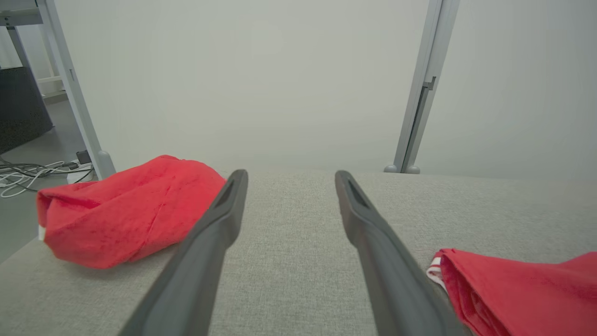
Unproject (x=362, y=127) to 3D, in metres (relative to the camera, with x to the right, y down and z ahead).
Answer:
(0.188, -0.100, 0.667)

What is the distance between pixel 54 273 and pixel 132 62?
62.1 cm

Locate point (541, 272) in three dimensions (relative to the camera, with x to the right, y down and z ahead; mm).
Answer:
(191, 88, 168)

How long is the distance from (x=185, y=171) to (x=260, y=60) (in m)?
0.436

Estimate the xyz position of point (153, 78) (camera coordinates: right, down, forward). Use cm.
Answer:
(-42.2, -24.1, 65.4)

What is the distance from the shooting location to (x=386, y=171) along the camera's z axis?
72.5cm

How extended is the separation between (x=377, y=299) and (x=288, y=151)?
2.184ft

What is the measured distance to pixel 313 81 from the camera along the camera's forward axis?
621 mm

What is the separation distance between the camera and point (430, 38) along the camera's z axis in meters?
0.554

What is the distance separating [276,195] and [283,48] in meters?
0.428

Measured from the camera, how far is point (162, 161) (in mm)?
285

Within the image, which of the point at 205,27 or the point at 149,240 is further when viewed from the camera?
the point at 205,27

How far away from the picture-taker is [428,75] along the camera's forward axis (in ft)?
1.953

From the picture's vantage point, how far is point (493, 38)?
54.0 cm

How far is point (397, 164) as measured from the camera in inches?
28.10

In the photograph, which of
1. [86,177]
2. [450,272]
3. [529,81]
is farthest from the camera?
[86,177]

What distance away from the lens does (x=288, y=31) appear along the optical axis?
57.2 cm

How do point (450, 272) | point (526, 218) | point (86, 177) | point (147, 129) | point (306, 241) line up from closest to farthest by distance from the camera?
point (450, 272) < point (306, 241) < point (526, 218) < point (147, 129) < point (86, 177)

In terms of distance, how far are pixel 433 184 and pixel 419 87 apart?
34.8 cm

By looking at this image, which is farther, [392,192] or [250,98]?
[250,98]

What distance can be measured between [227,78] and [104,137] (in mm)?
509

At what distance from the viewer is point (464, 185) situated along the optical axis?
38.3 cm

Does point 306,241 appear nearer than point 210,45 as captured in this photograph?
Yes
